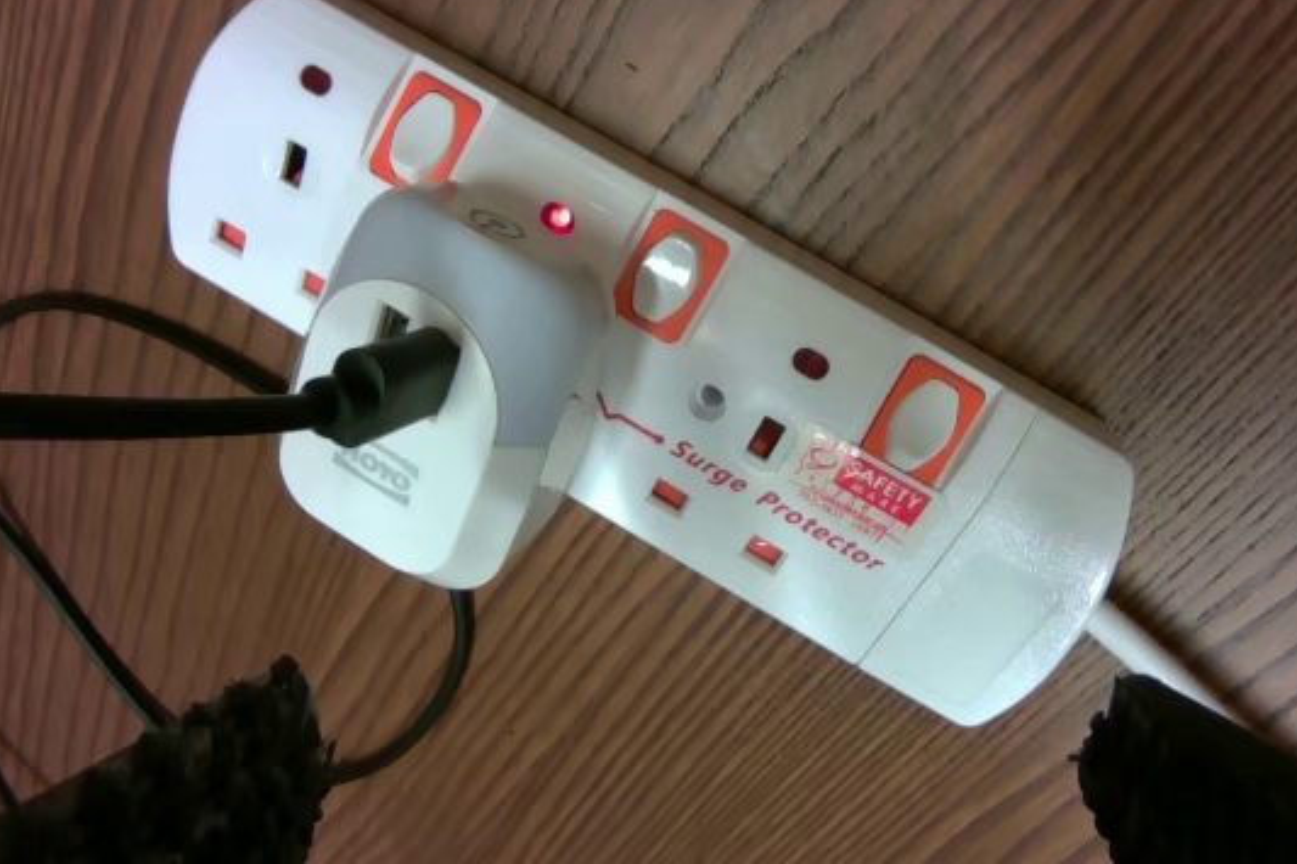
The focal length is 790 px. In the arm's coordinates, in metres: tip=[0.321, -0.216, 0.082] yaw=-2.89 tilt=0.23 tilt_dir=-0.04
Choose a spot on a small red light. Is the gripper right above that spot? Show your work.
Small red light: at (553, 215)
Spot straight below the gripper: (797, 490)
Error right in the image ≈ -0.048 m
Error up in the image ≈ 0.050 m
Image right, in the arm's axes = (cos(yaw), sin(yaw)) = (cos(-2.89), sin(-2.89)) = (-0.969, -0.249)
Image up, in the arm's axes = (-sin(yaw), cos(yaw)) = (0.249, -0.969)
Move = error right · image right + error up · image up = -0.048 · (-0.969, -0.249) + 0.050 · (0.249, -0.969) = (0.059, -0.036) m
Goal = tip + move = (0.321, -0.216) + (0.059, -0.036) = (0.380, -0.252) m
Distance to move = √(0.059² + (-0.036)²) = 0.069 m
Lined up (within 0.02 m)? 0.069 ≥ 0.02, so no
